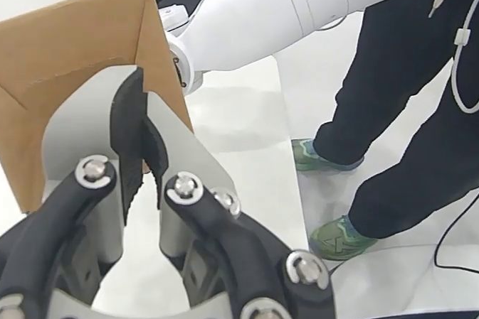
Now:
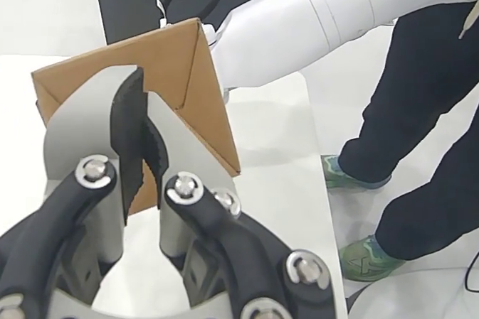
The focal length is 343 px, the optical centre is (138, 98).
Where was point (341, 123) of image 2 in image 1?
[310, 107]
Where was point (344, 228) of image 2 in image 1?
[319, 209]
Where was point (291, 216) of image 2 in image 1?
[260, 197]
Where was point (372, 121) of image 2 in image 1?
[344, 104]
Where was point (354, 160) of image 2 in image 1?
[328, 143]
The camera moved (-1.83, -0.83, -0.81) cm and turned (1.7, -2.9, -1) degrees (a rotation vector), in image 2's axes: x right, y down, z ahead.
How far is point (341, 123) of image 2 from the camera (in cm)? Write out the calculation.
In image 1: (310, 107)
Lens distortion: small
With the camera's turn undone = (310, 107) rotated by (-1.7, 2.9, 1) degrees = (332, 121)
Disparity in x = 332 - 341 = -9 px, too small to triangulate
Estimated depth ≈ 132.0 cm
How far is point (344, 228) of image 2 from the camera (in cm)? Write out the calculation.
In image 1: (319, 209)
Lens distortion: too large to triangulate
Estimated depth ≈ 104.2 cm
